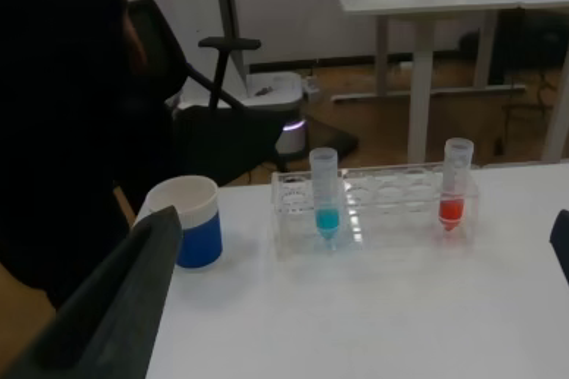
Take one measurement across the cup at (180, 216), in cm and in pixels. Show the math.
Actual span ≈ 10.2 cm
Endpoints: (177, 178), (184, 267)
Span in the image = √((184 - 177)² + (267 - 178)²) = 89 px
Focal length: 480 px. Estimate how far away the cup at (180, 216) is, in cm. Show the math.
Depth = focal length × actual span / span in the image = 480 × 10.2 / 89 = 55.0 cm
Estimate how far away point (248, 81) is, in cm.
220.3
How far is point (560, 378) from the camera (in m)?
0.416
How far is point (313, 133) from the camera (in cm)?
247.2
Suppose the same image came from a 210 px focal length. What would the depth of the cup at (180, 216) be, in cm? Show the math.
Depth = focal length × actual span / span in the image = 210 × 10.2 / 89 = 24.1 cm
